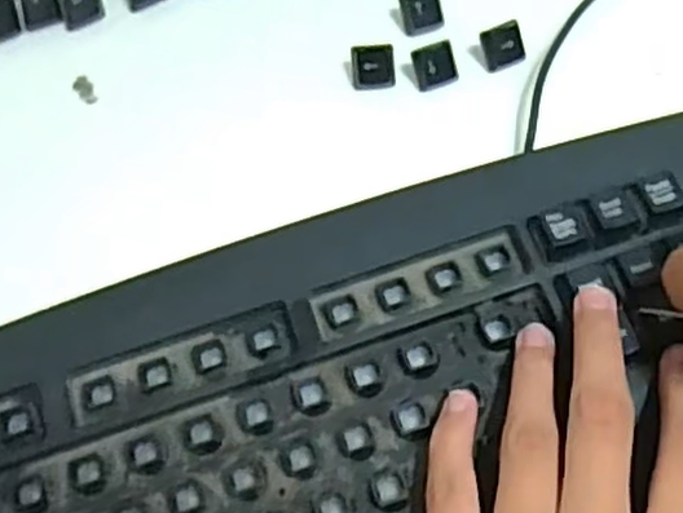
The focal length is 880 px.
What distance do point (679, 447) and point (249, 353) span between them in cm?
14.3

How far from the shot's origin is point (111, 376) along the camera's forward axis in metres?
0.306

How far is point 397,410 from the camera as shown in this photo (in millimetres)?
294

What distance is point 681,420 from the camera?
0.823ft

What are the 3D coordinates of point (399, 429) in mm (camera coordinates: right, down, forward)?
(19, 57, 291)

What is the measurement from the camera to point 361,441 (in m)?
0.291

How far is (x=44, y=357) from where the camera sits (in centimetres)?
30.8

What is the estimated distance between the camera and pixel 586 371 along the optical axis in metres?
0.264

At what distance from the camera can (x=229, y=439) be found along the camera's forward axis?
11.65 inches

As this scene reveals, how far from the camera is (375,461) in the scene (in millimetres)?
289

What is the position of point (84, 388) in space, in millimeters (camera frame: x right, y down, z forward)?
(-86, 44, 304)

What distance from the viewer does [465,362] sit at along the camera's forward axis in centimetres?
29.8

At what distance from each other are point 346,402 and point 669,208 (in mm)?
131

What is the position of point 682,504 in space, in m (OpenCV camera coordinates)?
(0.094, 0.069, 0.239)

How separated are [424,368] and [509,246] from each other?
5.4cm

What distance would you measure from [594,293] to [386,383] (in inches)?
2.97

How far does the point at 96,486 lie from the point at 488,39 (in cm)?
22.4
